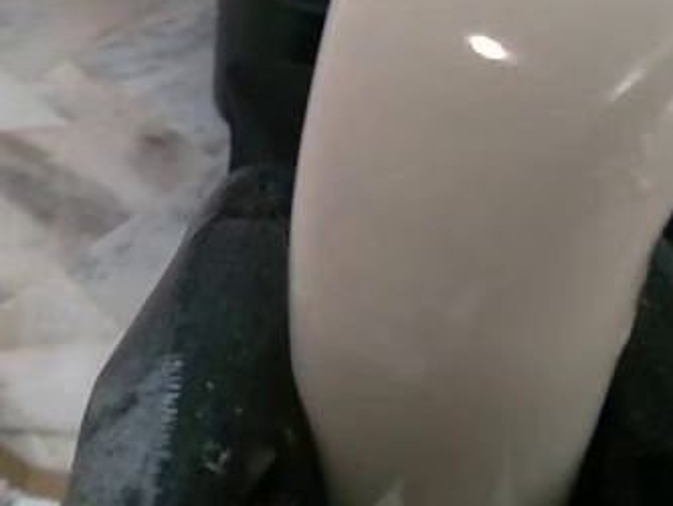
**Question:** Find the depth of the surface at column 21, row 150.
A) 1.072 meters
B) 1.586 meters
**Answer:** A

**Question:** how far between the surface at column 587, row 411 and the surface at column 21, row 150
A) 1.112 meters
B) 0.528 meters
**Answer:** A

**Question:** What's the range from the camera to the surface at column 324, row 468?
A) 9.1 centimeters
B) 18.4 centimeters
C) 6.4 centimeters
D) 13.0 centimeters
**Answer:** C

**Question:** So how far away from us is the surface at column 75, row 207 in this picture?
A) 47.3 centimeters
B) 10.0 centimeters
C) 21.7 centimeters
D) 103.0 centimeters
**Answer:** D

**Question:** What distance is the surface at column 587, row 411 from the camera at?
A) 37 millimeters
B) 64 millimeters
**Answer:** B

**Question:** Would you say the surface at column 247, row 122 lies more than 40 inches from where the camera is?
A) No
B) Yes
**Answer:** A

